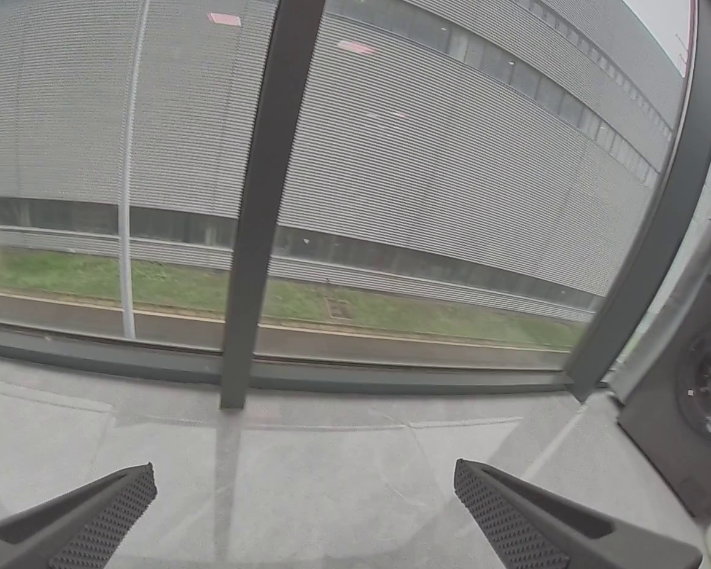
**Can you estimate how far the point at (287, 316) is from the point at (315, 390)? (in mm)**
227mm.

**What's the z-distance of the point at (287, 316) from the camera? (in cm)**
79cm.

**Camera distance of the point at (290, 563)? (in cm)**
44cm.

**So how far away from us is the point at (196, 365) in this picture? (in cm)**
73cm.

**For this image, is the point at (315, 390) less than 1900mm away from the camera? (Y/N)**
Y.

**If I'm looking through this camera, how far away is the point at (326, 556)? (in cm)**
47cm.

